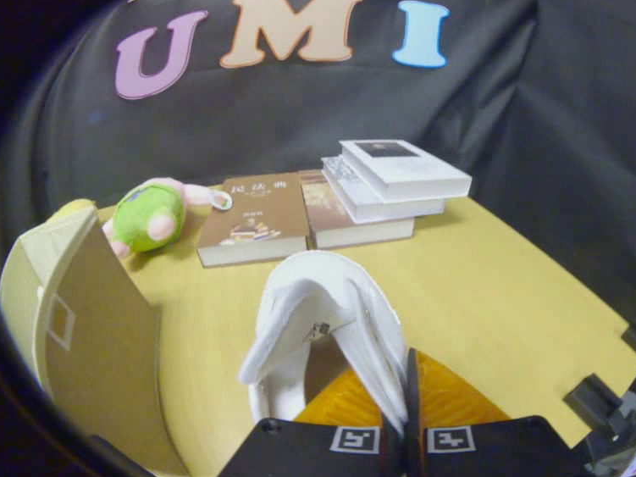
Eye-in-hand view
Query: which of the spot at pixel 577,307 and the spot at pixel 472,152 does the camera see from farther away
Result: The spot at pixel 472,152.
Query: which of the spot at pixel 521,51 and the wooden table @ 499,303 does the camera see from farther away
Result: The spot at pixel 521,51.
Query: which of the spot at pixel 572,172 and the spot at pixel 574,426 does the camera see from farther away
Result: The spot at pixel 572,172.
